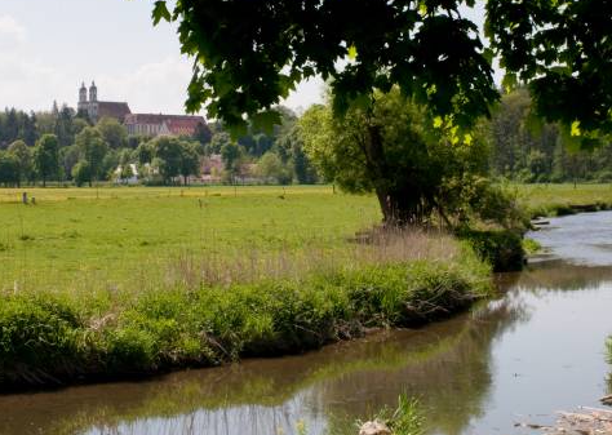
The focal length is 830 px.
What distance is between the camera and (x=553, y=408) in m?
13.4

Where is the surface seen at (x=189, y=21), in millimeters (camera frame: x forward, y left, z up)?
(5217, 753, 1264)

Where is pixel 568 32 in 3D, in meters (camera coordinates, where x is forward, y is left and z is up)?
(5.57, -1.79, 1.26)

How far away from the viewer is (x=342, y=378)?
15.6 metres

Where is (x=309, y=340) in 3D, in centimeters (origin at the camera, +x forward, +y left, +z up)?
(1775, -6, -257)

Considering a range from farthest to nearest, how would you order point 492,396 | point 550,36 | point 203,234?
point 203,234 > point 492,396 > point 550,36

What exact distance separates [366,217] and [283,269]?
99.2 feet

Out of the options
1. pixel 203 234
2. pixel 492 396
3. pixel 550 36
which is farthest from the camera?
pixel 203 234

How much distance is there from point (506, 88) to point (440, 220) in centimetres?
2663

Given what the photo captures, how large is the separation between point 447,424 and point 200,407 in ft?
13.1

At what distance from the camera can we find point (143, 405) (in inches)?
543

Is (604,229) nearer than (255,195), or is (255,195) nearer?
(604,229)

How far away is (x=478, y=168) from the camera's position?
106 feet

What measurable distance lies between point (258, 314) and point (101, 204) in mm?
42830

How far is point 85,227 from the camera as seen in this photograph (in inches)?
1560

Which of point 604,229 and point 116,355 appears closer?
point 116,355

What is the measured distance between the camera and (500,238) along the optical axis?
1208 inches

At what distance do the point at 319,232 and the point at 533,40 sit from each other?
31.9 metres

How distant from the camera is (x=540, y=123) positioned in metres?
5.70

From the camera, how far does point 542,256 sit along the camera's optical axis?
3471 cm

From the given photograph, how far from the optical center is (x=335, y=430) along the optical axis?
40.6ft

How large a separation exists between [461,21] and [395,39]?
470mm

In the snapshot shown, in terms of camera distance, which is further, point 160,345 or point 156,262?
point 156,262
